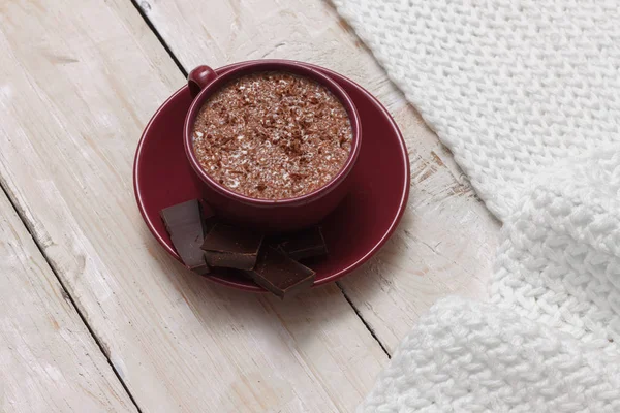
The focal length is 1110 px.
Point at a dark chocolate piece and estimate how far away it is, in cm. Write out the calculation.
Pixel: (187, 232)
Edge pixels: (179, 203), (198, 273)
Apparent span = sqrt((198 - 179)^2 + (273 - 203)^2) = 73 px
Actual span: about 3.8 cm
Depth = focal length * actual span / apparent span = 1110 * 3.8 / 73 = 57.8 cm
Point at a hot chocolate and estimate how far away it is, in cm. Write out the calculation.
Pixel: (272, 135)
Edge pixels: (193, 135), (350, 135)
Apparent span = 350 - 193 = 157 px
Actual span: about 8.2 cm
Depth = focal length * actual span / apparent span = 1110 * 8.2 / 157 = 58.0 cm
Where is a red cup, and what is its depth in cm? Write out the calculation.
Pixel: (270, 207)
Edge pixels: (208, 66), (307, 225)
Apparent span = sqrt((307 - 208)^2 + (225 - 66)^2) = 187 px
Actual span: about 9.7 cm
Depth = focal length * actual span / apparent span = 1110 * 9.7 / 187 = 57.6 cm
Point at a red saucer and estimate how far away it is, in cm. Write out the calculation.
Pixel: (338, 227)
Edge pixels: (133, 169), (408, 194)
Apparent span = sqrt((408 - 133)^2 + (194 - 169)^2) = 276 px
Actual span: about 15.3 cm
Depth = focal length * actual span / apparent span = 1110 * 15.3 / 276 = 61.5 cm
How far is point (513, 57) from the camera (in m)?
0.658
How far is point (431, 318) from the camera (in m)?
0.585
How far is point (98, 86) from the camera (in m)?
0.657
